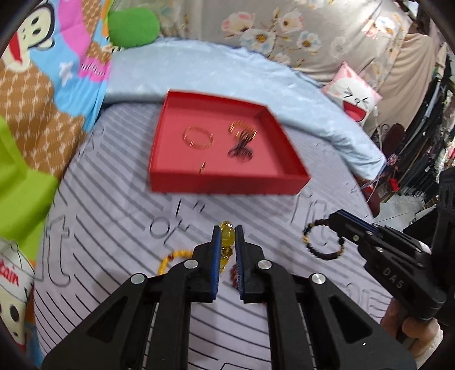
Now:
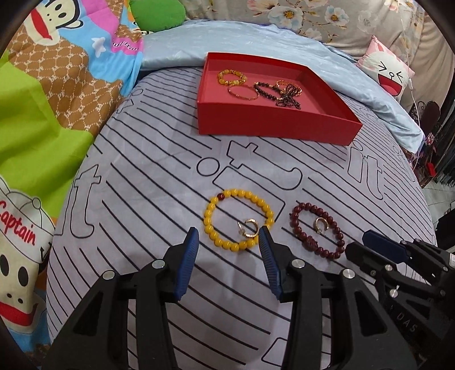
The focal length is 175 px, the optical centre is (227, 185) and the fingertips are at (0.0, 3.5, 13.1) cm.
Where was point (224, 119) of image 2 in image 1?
[174, 182]
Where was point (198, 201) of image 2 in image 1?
[152, 261]
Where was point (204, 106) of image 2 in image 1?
[154, 174]
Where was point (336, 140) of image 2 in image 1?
[284, 192]
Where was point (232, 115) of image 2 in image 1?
[181, 180]
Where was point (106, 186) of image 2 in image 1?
[75, 240]
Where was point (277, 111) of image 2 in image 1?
[223, 176]
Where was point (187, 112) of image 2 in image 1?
[142, 163]
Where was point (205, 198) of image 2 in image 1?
[158, 258]
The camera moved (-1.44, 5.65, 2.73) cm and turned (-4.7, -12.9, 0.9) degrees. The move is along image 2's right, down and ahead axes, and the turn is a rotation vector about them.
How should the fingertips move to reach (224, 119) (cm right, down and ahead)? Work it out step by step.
In image 1: (174, 182)
Lens distortion: too large to triangulate
Estimated depth ≈ 19.4 cm
Right of the camera ≈ -0.3 cm
Down from the camera ≈ -7.7 cm
Offset = (right, down, depth) - fingertips = (-0.3, -7.7, 19.4) - (0.0, 3.5, 13.1) = (-0.3, -11.2, 6.3) cm
Would closing now pinch that exact spot? no
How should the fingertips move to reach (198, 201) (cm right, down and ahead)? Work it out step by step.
In image 1: (152, 261)
Lens distortion: too large to triangulate
Estimated depth ≈ 16.6 cm
Right of the camera = (x - centre x) · depth / focal length = (198 - 227) · 16.6 / 175 = -2.8 cm
Down from the camera = (y - centre y) · depth / focal length = (201 - 185) · 16.6 / 175 = 1.5 cm
Offset = (right, down, depth) - fingertips = (-2.8, 1.5, 16.6) - (0.0, 3.5, 13.1) = (-2.8, -2.0, 3.5) cm
Would closing now pinch that exact spot? no
